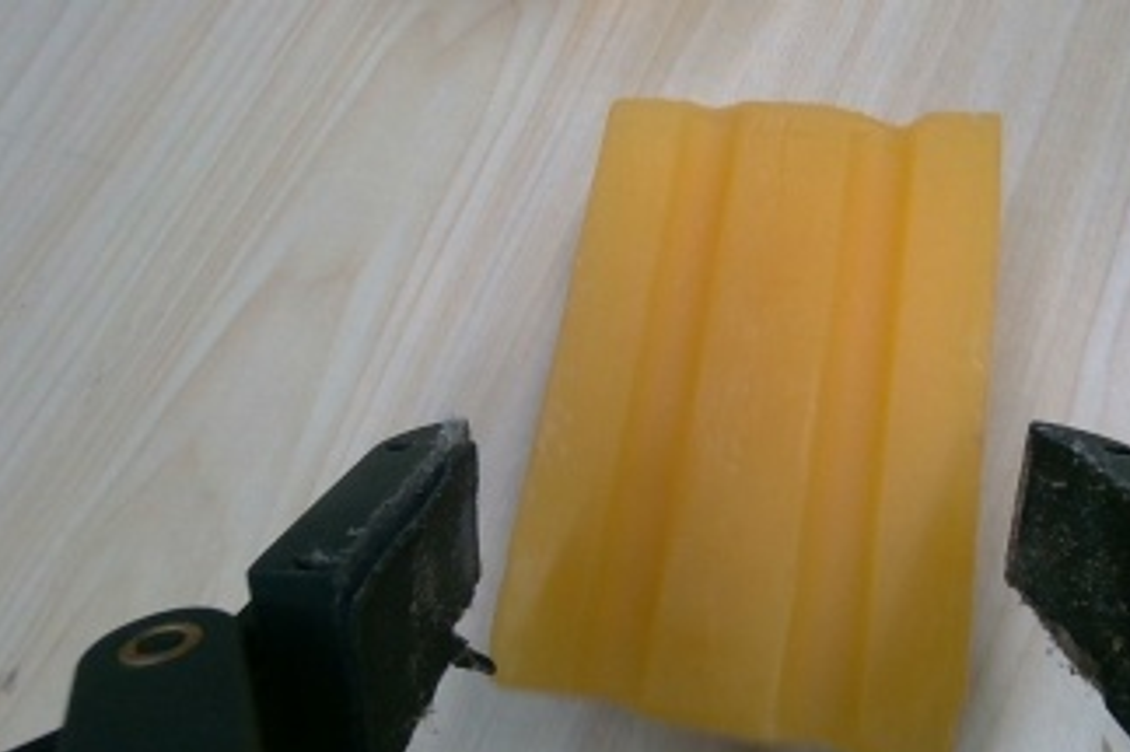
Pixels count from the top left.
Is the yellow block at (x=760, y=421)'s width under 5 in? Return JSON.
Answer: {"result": true}
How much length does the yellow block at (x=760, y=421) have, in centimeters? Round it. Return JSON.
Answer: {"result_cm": 10}
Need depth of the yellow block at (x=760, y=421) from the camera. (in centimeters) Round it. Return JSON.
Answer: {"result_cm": 12}
